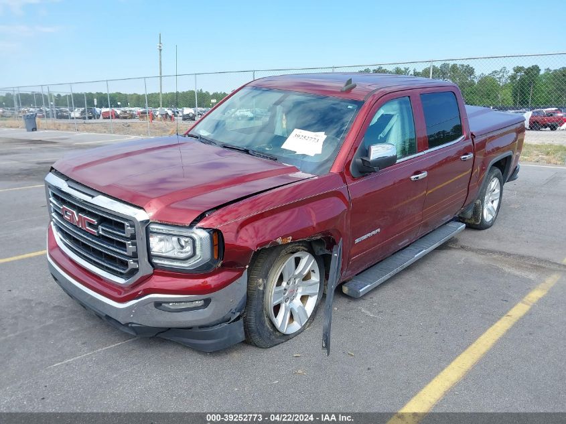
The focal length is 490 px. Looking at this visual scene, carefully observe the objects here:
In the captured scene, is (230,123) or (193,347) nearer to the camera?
(193,347)

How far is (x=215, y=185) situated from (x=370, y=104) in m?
1.58

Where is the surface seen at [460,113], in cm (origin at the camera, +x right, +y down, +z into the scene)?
(193, -107, 529)

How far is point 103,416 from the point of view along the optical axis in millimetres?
2662

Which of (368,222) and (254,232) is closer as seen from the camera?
(254,232)

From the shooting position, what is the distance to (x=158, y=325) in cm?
285

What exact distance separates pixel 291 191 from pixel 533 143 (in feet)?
55.6

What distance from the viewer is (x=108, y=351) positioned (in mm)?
3293

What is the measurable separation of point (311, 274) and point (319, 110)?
1.38m

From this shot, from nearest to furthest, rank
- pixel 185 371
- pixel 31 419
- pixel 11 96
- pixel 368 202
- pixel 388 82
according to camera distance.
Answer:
pixel 31 419 → pixel 185 371 → pixel 368 202 → pixel 388 82 → pixel 11 96

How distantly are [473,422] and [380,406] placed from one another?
20.1 inches

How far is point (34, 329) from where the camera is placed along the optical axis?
139 inches

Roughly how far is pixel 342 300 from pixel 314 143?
1384 mm

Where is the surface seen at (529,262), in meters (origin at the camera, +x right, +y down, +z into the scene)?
(2.67, 0.54, 5.25)

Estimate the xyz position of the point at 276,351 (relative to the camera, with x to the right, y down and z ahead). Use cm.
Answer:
(-4, 97, 336)

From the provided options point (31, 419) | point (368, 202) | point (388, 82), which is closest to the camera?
point (31, 419)

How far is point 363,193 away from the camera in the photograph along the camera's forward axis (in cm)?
368

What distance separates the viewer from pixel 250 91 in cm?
474

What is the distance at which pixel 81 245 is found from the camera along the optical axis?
3.30 m

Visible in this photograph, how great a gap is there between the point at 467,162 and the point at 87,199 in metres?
3.91

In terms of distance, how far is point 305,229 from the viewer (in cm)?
318

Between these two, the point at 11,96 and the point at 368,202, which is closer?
the point at 368,202

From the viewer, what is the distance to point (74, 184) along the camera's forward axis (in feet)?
10.7
